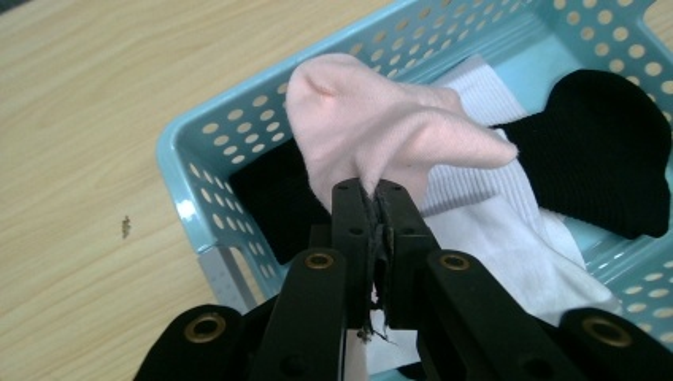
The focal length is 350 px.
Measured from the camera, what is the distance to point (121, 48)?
275 mm

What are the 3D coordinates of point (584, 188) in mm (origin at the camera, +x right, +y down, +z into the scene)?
(155, -2, 213)

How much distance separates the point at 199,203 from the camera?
0.16 m

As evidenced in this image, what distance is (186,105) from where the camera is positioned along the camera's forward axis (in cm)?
26.2

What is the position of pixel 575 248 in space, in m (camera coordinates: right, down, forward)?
(0.148, 0.036, 0.212)

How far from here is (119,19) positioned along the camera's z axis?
28.1cm

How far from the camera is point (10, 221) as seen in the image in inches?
9.72

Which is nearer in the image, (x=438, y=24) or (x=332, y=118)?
(x=332, y=118)

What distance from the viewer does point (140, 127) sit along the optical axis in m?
0.26

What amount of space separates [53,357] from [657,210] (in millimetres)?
400

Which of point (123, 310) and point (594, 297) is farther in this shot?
point (123, 310)

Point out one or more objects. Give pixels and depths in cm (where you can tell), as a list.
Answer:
- pink sock [381, 126]
- white cloth [491, 230]: 20.1 cm

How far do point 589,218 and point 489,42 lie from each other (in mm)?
145

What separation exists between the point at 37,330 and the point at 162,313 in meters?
0.09

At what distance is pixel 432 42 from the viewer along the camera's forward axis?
22.9 cm

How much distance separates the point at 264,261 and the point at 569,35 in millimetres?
268

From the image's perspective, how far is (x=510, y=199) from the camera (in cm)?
20.7

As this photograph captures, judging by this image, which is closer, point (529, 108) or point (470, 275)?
point (470, 275)
